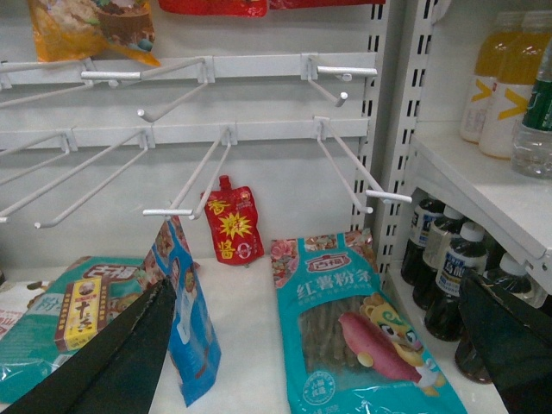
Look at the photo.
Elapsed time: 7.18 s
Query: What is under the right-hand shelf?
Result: Bottles of dark liquid.
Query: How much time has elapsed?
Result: 7.18 seconds have elapsed.
Query: Depth-wise, how much farther is the spot at pixel (533, 267) than the spot at pixel (164, 288)? Write numbers in words.
Result: Two hundred twenty-seven millimetres.
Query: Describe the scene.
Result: A white shop-style display has empty metal hooks on its back panel and several bright food packets lying or standing below them. A shelf on the right holds bottles with yellow-orange contents and a clear bottle, with dark bottles underneath. Two dark gripper fingers reach in from the lower edges.
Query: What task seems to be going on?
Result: The gripper seems to be handling packaged goods at a store display, perhaps picking or restocking them.
Query: Need to know the nearer one: the pale back panel at (285, 185) or the spot at pixel (150, 263).
Result: The spot at pixel (150, 263).
Query: Roughly how far is the spot at pixel (280, 226) from the pale back panel at (285, 185) in the actual scene? Write numbers in words.
Result: Eighty-nine millimetres.
Query: Does the spot at pixel (406, 139) lie beyond 1500 millimetres of the camera?
Result: No.
